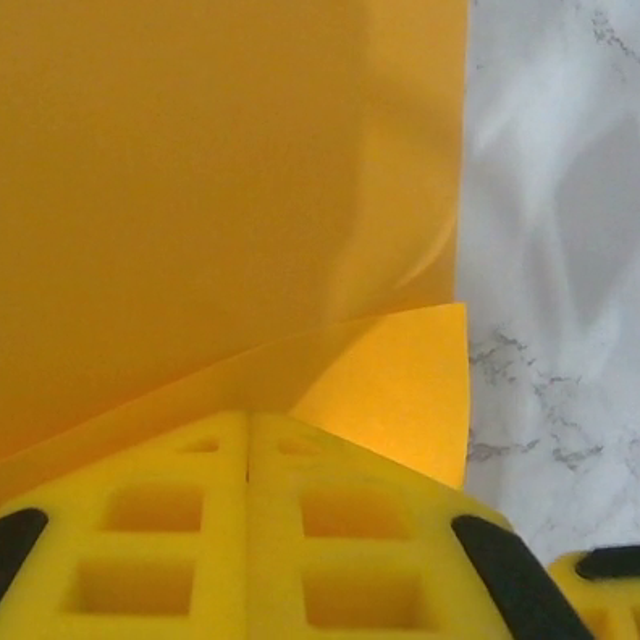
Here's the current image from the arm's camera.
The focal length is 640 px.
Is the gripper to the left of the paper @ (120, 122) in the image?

No

